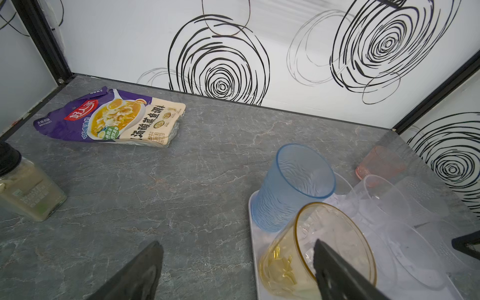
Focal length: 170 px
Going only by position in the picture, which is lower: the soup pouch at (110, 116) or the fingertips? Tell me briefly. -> The fingertips are lower in the picture.
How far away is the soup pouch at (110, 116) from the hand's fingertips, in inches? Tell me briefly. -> The soup pouch at (110, 116) sits 15.5 inches from the gripper's fingertips.
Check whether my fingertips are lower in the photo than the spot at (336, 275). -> No.
